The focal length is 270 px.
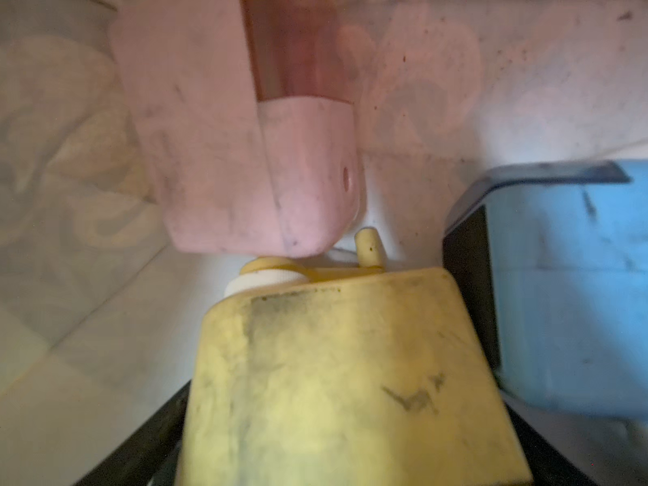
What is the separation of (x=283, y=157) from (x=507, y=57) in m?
0.07

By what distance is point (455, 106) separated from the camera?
9.0cm

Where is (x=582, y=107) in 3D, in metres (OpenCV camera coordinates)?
(0.074, -0.036, 0.073)

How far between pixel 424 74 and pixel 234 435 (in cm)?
11.2

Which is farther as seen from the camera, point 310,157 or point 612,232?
point 310,157

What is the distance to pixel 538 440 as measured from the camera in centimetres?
6.5

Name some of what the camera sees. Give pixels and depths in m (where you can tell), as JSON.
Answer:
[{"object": "blue sharpener", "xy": [611, 286]}, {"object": "pink sharpener", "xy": [250, 160], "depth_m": 0.084}, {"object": "yellow sharpener", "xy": [346, 420]}]

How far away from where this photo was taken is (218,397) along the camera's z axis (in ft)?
0.21

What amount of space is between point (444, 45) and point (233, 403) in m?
0.11

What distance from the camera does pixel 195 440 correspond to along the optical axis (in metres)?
0.06

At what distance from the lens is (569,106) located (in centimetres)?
7.5

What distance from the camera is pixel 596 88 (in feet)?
0.23

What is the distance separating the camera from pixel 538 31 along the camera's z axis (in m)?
0.07

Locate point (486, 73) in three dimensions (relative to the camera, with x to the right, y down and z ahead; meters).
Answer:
(0.051, -0.050, 0.082)

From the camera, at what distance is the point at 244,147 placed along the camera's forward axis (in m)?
0.08

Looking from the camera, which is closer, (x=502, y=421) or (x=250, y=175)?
(x=502, y=421)

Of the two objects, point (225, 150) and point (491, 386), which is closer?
point (491, 386)
